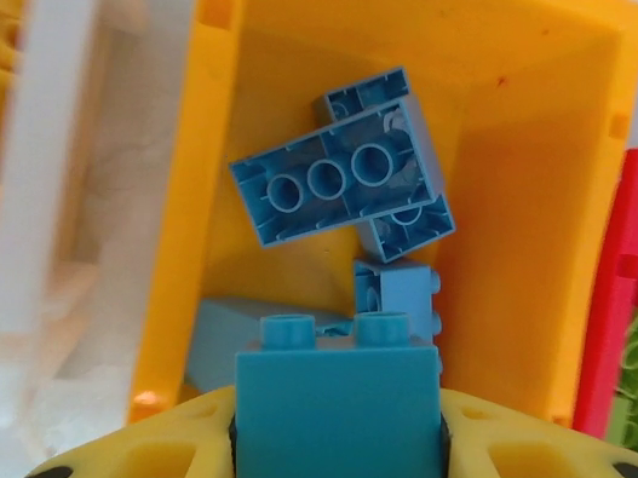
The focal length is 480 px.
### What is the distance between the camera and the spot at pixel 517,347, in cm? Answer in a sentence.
The camera sees the spot at pixel 517,347 at a depth of 14.2cm.

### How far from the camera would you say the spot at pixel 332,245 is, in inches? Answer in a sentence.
Looking through the camera, the spot at pixel 332,245 is about 7.4in away.

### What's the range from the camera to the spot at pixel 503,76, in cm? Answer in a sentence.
In camera coordinates, the spot at pixel 503,76 has a depth of 16.3cm.

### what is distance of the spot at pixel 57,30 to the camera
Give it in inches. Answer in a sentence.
Along the camera's viewing axis, the spot at pixel 57,30 is 3.5in out.

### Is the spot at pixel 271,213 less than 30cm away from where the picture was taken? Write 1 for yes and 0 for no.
1

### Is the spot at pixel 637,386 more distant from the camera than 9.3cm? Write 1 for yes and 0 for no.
1

